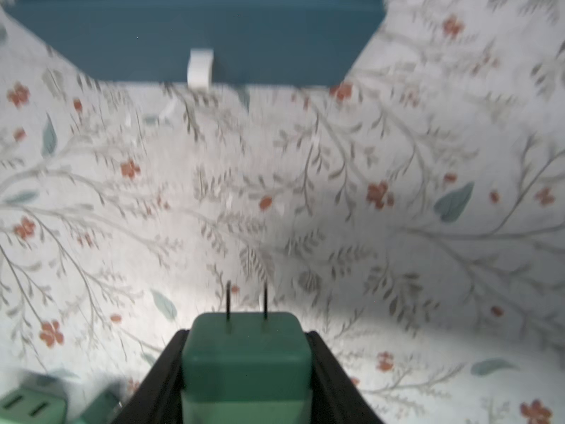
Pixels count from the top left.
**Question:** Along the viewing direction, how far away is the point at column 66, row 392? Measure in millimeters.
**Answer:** 149 millimetres

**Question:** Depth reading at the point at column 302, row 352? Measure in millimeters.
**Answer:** 69 millimetres

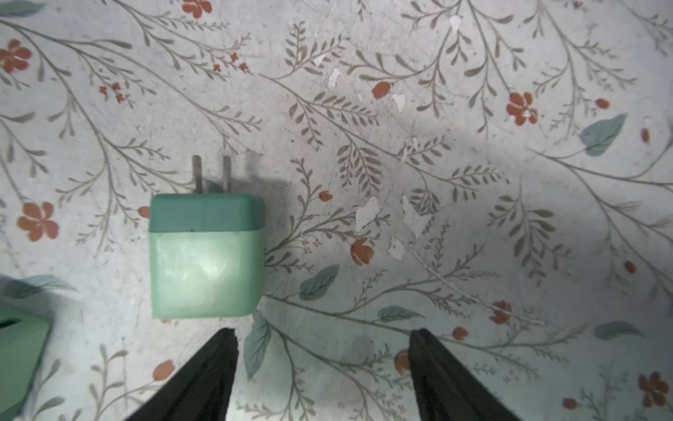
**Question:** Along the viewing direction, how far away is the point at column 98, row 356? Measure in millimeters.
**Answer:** 110 millimetres

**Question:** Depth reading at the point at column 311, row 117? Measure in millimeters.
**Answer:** 122 millimetres

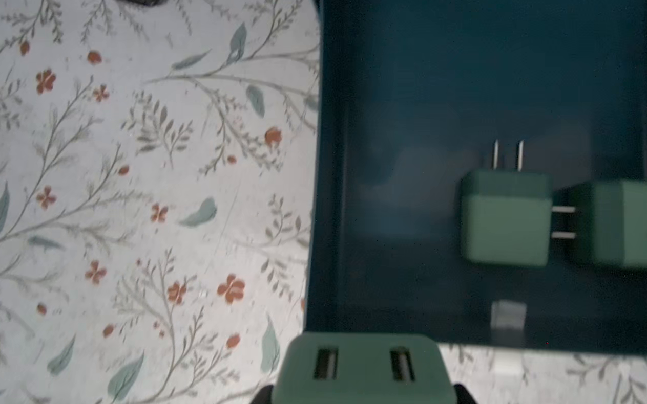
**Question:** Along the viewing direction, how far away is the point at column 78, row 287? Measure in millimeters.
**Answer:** 246 millimetres

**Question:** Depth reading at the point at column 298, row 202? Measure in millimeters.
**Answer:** 219 millimetres

